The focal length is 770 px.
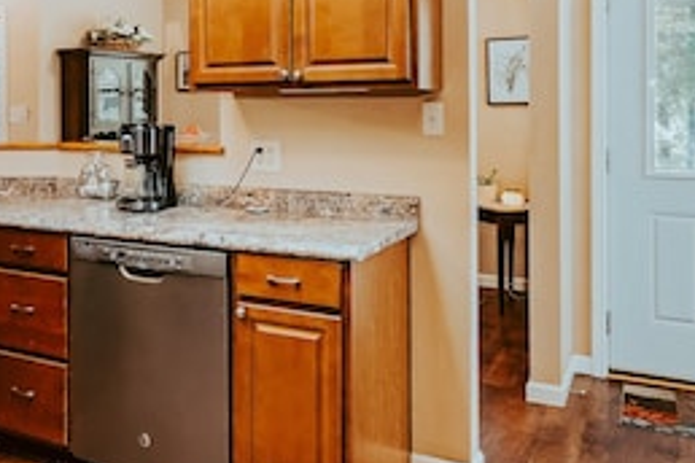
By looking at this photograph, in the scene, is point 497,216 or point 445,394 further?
point 497,216

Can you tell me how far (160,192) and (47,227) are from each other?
463 millimetres

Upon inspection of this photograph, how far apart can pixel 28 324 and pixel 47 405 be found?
28cm

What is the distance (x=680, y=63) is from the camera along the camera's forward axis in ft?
11.9

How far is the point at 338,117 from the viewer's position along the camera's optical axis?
9.03 ft

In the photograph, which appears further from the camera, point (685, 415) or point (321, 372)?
point (685, 415)

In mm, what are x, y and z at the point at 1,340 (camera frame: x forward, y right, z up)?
(2710, -1254, -388)

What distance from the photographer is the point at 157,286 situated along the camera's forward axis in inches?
94.5

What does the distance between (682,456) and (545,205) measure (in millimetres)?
1057

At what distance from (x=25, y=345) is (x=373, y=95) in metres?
1.50

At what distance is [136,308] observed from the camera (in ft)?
8.00

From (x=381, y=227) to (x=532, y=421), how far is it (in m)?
1.29

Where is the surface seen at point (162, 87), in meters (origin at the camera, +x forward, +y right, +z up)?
(6.51, -1.64, 1.27)

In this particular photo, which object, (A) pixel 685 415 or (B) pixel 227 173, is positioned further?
(A) pixel 685 415

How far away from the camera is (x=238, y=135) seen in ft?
9.51

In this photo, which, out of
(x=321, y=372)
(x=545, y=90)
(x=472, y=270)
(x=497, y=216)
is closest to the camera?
(x=321, y=372)

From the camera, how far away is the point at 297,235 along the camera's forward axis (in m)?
2.31

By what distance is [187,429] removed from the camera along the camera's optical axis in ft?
7.99

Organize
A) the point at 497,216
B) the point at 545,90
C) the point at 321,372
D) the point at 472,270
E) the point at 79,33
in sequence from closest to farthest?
1. the point at 321,372
2. the point at 472,270
3. the point at 545,90
4. the point at 497,216
5. the point at 79,33

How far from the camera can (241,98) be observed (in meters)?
2.85

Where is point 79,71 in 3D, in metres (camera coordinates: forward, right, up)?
(5.50, -2.04, 1.21)

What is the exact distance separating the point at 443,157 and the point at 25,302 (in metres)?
1.53

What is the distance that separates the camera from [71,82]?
218 inches
